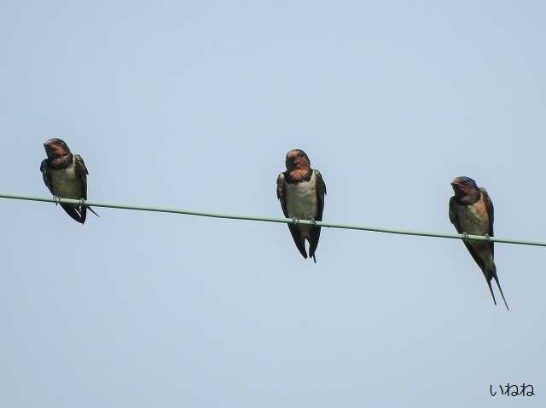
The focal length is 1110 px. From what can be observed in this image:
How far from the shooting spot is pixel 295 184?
37.6 feet

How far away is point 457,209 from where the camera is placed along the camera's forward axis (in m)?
11.3

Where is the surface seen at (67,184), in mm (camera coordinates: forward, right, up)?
(12266, -2268, 217)

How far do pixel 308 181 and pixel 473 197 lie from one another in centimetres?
169

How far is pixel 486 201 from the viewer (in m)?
11.2

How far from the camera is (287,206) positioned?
1160 centimetres

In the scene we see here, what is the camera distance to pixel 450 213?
37.5 feet

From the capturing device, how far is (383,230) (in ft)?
25.1

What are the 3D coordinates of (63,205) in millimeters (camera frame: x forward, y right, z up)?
(12633, -2384, -19)

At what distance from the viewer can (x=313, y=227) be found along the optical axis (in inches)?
466

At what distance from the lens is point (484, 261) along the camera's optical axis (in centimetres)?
1145

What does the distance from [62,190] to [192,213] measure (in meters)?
4.99

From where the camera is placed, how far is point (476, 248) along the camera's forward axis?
451 inches

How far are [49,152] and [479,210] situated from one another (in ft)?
15.4

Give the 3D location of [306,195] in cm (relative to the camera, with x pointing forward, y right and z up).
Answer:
(1145, 35, 9)
